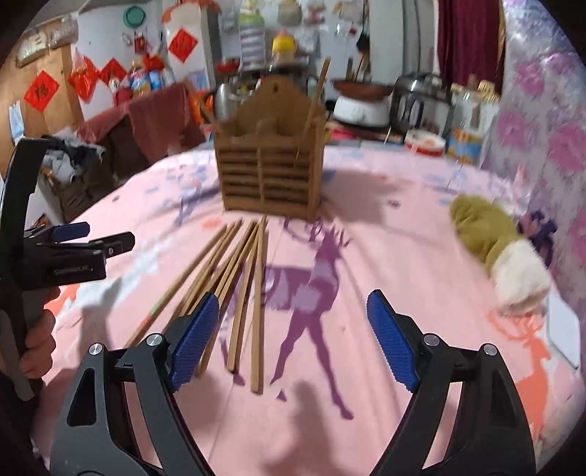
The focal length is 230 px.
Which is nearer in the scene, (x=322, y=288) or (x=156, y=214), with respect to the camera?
(x=322, y=288)

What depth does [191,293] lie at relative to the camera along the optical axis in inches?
8.24

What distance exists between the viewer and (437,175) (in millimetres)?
423

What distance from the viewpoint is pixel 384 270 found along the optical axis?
0.746 feet

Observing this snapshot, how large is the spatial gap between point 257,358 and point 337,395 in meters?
0.069

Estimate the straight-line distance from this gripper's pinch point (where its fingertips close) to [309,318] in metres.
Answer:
0.072

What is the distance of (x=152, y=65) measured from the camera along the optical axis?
173.3 centimetres

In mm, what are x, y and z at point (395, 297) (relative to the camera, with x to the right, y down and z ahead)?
(99, 62, 198)

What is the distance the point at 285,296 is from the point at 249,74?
223.7 centimetres

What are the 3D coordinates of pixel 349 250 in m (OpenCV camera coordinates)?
(0.064, 0.019, 0.255)

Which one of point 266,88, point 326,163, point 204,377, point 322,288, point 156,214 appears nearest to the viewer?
point 204,377

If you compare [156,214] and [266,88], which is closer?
[266,88]

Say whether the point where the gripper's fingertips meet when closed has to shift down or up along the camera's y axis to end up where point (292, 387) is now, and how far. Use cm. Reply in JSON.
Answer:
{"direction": "down", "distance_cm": 7.7}

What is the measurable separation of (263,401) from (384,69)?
2.326 m

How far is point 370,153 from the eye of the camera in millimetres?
503

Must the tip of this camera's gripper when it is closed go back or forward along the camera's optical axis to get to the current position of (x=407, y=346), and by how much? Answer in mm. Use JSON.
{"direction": "back", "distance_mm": 61}

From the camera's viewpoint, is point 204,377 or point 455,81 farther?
point 455,81

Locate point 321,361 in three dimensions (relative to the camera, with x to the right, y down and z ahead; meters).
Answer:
(0.022, 0.100, 0.155)

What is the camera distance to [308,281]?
8.75 inches

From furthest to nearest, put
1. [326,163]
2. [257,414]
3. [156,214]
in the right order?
[326,163] → [156,214] → [257,414]

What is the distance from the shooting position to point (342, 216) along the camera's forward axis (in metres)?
0.310

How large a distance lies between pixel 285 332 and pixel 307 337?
0.019m

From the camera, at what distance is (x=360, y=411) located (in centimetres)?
11.9

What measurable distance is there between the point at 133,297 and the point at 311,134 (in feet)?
0.915

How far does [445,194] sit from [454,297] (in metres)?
0.256

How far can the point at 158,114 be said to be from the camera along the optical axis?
4.595ft

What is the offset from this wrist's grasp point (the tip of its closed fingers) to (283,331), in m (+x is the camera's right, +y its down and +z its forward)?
(-0.010, 0.046, 0.050)
